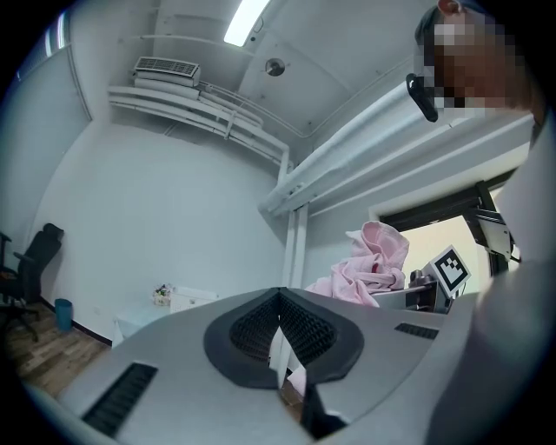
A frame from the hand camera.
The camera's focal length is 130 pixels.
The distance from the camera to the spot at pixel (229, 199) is 120.5 cm.
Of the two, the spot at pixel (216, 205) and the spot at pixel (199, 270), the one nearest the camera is the spot at pixel (199, 270).
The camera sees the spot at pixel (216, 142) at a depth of 122.9 cm.
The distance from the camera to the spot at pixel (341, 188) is 108.8 cm.
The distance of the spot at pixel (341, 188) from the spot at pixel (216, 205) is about 115.1 cm.
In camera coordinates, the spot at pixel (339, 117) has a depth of 109.5 cm.
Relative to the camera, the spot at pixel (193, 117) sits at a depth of 93.5 cm.
